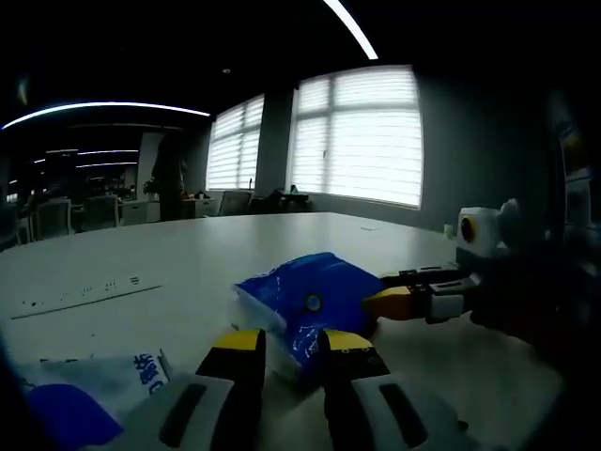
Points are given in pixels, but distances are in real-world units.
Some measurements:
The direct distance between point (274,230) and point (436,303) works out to 0.60 m.
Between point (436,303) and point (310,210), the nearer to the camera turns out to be point (436,303).
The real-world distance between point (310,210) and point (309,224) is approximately 1.69 m.
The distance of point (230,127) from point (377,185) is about 3.32 m.
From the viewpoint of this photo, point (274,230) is 0.69 m away.
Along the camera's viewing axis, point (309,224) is 0.92 m out.
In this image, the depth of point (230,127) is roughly 3.60 m.
